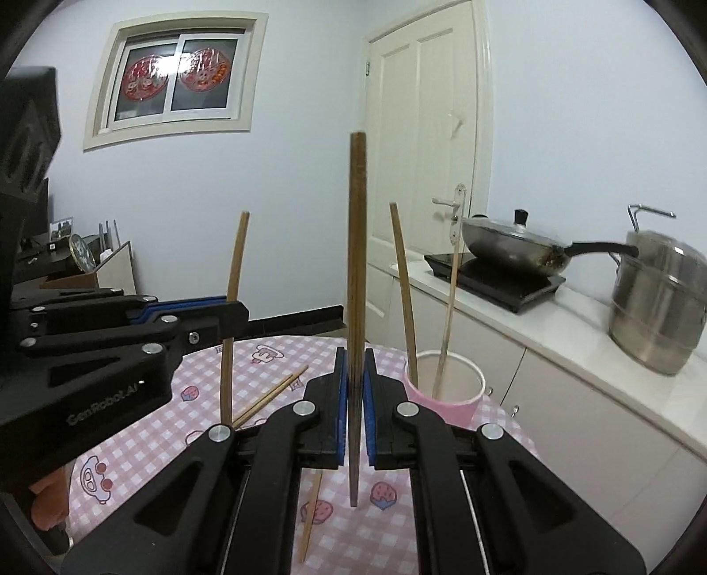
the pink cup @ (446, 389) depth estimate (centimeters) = 26.8
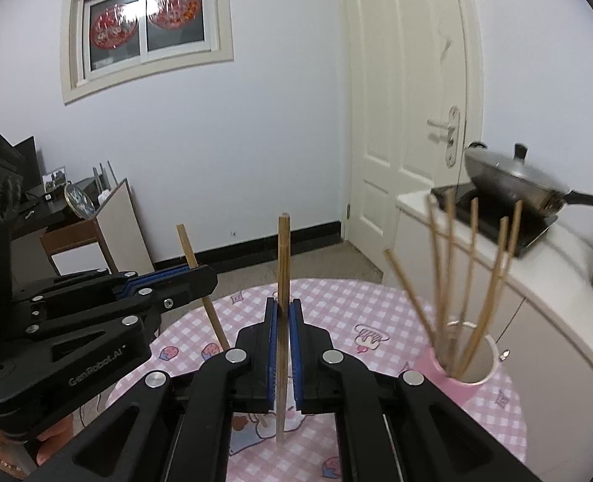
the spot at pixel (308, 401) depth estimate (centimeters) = 6.4
